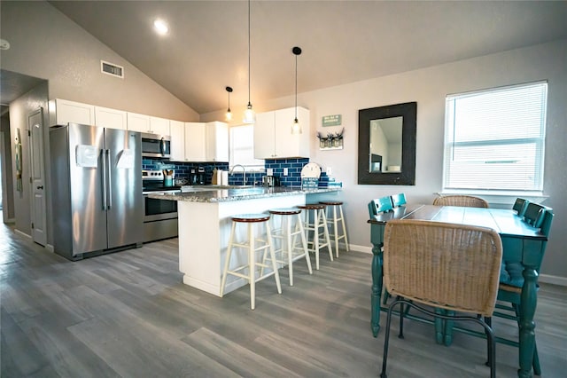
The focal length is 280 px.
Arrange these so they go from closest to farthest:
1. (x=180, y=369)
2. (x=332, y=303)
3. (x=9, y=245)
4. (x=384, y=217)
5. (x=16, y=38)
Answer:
(x=180, y=369), (x=384, y=217), (x=332, y=303), (x=16, y=38), (x=9, y=245)

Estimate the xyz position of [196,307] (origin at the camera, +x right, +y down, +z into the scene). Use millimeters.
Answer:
(-761, 1032, 2400)

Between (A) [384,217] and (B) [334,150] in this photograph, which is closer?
(A) [384,217]

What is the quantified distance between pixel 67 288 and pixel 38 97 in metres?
3.30

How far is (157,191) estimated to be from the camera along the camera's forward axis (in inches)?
184

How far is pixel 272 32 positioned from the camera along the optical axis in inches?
140

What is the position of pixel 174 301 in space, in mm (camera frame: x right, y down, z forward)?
(-1000, 1025, 2516)

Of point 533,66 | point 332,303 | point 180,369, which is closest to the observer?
point 180,369

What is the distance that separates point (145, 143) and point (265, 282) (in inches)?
130

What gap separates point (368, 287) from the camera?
9.22 feet

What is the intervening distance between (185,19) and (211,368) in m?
4.07

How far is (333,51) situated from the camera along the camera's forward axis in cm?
362

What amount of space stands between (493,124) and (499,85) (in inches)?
17.1

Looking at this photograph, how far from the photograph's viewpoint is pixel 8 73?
3.71 m

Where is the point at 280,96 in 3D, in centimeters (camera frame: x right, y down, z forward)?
(-5, -162, 482)

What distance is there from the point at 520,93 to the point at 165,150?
5138 millimetres

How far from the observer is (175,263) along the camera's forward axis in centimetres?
357

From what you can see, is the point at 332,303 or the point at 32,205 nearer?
the point at 332,303

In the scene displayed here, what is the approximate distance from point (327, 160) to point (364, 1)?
215 centimetres

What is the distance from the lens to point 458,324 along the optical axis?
2143 millimetres

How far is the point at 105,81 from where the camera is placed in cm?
462

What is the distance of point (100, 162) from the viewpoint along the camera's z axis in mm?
3908

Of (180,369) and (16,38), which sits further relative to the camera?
(16,38)
